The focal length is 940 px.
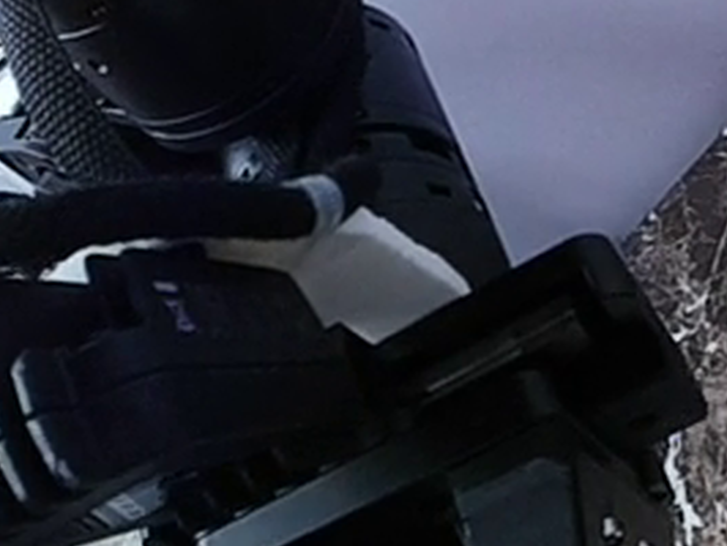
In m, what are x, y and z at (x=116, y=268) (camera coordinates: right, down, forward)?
(-0.025, -0.001, 0.092)

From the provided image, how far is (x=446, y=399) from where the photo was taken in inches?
5.77

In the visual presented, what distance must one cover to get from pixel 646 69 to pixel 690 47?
3.7 cm

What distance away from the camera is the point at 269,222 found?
109 millimetres

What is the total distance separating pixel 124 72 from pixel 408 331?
2.86 inches

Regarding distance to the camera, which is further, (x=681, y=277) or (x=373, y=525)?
(x=681, y=277)

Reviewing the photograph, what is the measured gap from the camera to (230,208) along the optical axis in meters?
0.10

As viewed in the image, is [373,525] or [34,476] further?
[373,525]

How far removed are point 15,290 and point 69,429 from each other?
0.02 metres

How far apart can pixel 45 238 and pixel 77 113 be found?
100mm

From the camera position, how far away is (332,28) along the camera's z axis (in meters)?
0.19

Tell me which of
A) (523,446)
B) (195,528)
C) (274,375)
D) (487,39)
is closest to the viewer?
(274,375)

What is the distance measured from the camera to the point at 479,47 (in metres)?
0.65

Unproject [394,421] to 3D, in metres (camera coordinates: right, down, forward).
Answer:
(0.005, 0.024, 0.149)

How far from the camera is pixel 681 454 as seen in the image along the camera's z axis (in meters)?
0.50

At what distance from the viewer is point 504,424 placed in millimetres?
137

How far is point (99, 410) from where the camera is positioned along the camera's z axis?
8.0 centimetres

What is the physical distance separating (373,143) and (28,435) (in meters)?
0.13

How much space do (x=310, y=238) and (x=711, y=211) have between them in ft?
1.77

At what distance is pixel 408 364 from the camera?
0.502 ft

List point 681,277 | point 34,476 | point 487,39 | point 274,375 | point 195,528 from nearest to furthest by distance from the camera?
point 34,476
point 274,375
point 195,528
point 681,277
point 487,39

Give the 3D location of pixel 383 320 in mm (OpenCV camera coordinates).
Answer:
(3, 8, 152)

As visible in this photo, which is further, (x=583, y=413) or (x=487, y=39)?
(x=487, y=39)
